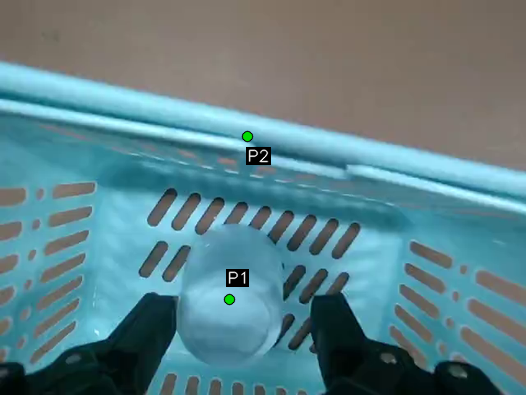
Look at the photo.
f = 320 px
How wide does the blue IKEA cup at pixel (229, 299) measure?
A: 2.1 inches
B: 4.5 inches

A

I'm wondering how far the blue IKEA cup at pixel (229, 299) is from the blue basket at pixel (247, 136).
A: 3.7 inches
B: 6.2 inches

A

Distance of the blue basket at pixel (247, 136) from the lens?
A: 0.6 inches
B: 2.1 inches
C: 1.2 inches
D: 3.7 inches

D

